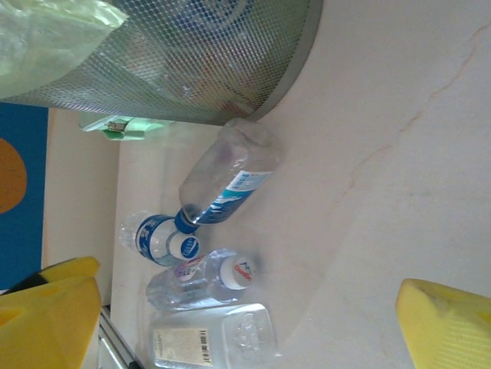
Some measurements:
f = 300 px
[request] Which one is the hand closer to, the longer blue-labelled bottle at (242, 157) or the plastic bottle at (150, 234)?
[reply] Closer one's the longer blue-labelled bottle.
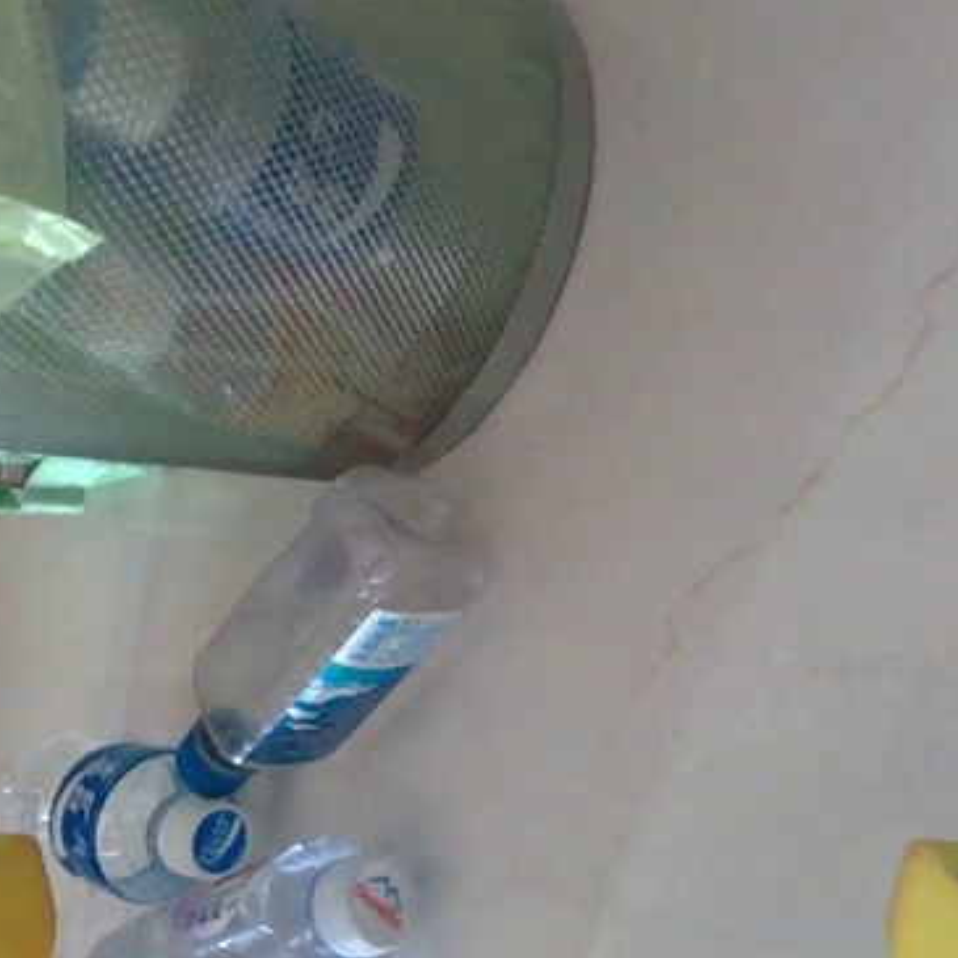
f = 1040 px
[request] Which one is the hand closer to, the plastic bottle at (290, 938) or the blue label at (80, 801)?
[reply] Closer one's the plastic bottle.
